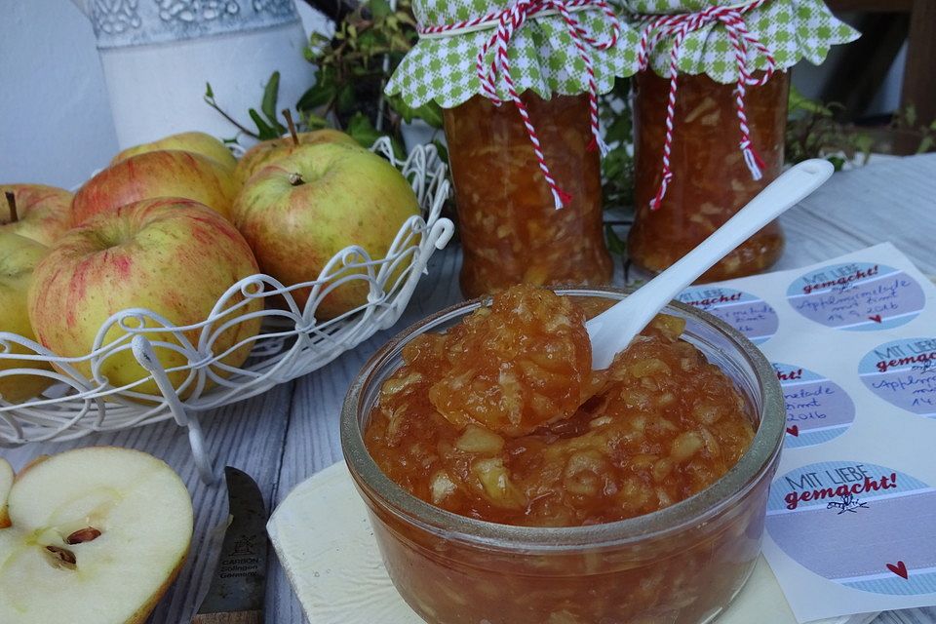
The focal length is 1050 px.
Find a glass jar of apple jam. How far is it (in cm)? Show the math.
Pixel: (704, 170)
Edges: (700, 279), (716, 82)
Span in the image = √((716 - 700)² + (279 - 82)²) = 198 px
Physical span ≈ 7.5 cm
Depth = focal length × physical span / span in the image = 1050 × 7.5 / 198 = 39.8 cm
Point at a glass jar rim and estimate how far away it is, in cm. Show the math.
Pixel: (586, 532)
Edges: (348, 466), (777, 447)
Span in the image = √((777 - 348)² + (466 - 447)²) = 429 px
Physical span ≈ 10.2 cm
Depth = focal length × physical span / span in the image = 1050 × 10.2 / 429 = 25.0 cm
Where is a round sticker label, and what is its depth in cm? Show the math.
Pixel: (857, 296)
Edges: (787, 294), (925, 298)
Span in the image = √((925 - 787)² + (298 - 294)²) = 138 px
Physical span ≈ 4.9 cm
Depth = focal length × physical span / span in the image = 1050 × 4.9 / 138 = 37.3 cm
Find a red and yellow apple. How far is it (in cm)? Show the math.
Pixel: (147, 278)
Edges: (30, 307), (254, 264)
Span in the image = √((254 - 30)² + (307 - 264)²) = 228 px
Physical span ≈ 7.3 cm
Depth = focal length × physical span / span in the image = 1050 × 7.3 / 228 = 33.6 cm
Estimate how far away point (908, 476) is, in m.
0.29
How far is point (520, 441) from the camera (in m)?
0.27
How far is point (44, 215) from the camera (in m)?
0.41
